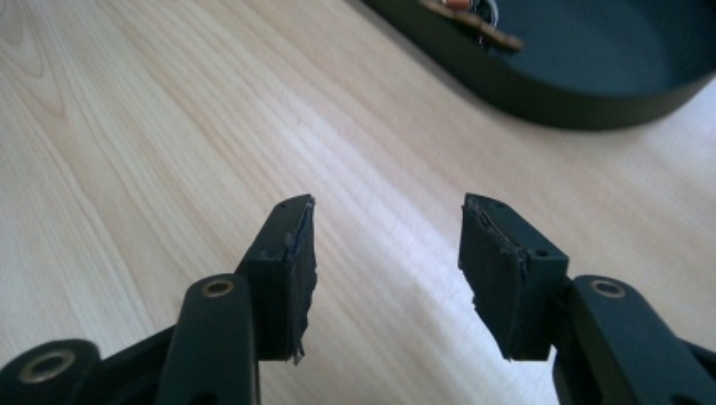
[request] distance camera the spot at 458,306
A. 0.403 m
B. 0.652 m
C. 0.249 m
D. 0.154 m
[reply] D
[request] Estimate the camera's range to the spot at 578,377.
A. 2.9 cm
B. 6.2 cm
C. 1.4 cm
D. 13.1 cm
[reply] B
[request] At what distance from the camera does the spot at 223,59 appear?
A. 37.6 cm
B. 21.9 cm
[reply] B
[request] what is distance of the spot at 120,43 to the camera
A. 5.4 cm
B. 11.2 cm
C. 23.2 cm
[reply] C
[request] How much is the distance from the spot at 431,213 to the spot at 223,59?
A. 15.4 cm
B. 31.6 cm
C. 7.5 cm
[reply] A
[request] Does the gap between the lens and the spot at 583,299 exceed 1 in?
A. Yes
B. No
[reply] A
